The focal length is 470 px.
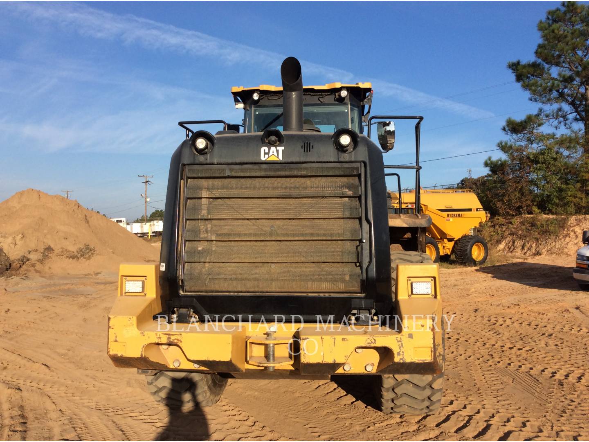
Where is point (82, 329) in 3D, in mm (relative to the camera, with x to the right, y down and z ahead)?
(-3630, 1863, 7984)

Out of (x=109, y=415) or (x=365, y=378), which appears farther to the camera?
(x=365, y=378)

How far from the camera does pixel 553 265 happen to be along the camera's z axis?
15742mm

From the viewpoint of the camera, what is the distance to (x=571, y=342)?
6.80 metres

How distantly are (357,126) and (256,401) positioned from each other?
11.0ft

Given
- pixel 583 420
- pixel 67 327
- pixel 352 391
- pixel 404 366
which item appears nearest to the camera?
pixel 404 366

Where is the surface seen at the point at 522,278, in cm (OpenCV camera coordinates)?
(665, 169, 1359)

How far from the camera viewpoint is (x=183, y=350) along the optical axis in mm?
3322

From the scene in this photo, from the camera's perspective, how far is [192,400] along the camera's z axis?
429 cm

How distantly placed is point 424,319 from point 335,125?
2965 millimetres

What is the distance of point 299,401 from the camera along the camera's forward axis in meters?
4.64

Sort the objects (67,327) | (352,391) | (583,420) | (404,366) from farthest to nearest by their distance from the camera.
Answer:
(67,327), (352,391), (583,420), (404,366)

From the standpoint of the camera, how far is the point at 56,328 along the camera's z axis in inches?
318

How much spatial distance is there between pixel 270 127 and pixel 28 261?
42.9 feet

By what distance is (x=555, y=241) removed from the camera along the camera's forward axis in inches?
741

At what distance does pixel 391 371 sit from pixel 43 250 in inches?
619

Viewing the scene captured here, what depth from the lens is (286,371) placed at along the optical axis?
3484 mm

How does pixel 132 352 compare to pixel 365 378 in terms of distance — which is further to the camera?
pixel 365 378

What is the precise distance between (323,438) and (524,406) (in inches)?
80.1

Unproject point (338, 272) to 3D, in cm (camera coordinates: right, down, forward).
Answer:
(35, 41, 368)

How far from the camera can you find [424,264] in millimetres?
3496

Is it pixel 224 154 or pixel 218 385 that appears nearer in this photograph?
pixel 224 154

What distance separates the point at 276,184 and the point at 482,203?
2101cm
